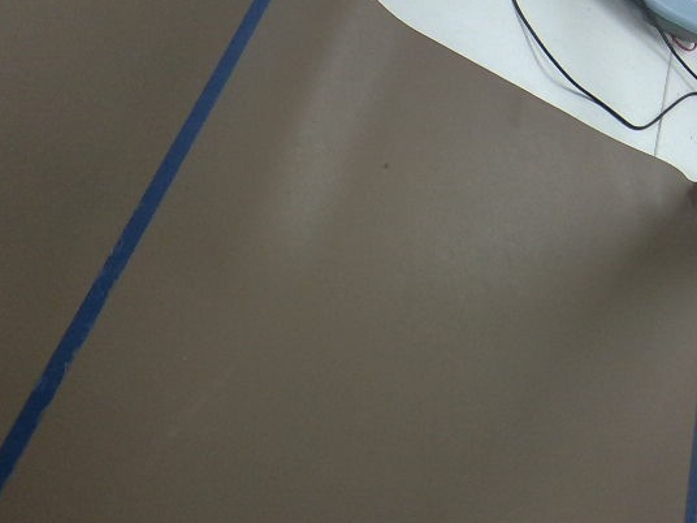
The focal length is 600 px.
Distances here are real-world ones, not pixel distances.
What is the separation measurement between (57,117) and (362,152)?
18.0 cm

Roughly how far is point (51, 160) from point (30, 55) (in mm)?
66

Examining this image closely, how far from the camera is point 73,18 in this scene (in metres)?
0.364

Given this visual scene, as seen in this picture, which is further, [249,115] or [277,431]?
[249,115]

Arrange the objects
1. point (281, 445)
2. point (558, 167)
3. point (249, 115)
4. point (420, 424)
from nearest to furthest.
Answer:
point (281, 445), point (420, 424), point (249, 115), point (558, 167)

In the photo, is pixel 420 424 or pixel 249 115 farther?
pixel 249 115

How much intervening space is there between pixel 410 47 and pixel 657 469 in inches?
13.22

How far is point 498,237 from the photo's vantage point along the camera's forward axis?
0.411 meters

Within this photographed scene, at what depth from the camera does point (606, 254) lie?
1.429ft

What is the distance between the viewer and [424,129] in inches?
16.53

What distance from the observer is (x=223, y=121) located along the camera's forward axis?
1.225 feet

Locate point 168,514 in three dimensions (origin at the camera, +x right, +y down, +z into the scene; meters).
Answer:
(-0.089, 0.125, 0.298)

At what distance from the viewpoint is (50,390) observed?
0.300 meters

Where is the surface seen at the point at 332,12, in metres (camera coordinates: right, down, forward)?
(-0.011, -0.174, 0.425)

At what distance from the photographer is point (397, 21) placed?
1.447 ft

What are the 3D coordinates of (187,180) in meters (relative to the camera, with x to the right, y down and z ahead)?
(-0.093, -0.047, 0.355)

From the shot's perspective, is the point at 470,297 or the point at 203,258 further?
the point at 470,297

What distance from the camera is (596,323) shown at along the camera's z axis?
1.357 ft

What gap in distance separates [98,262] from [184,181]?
6.6 cm

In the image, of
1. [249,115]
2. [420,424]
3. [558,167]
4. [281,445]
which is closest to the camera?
[281,445]

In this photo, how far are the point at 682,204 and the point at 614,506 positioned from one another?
0.242m

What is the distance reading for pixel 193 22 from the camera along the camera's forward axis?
1.273ft

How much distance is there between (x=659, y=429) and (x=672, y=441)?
0.012m
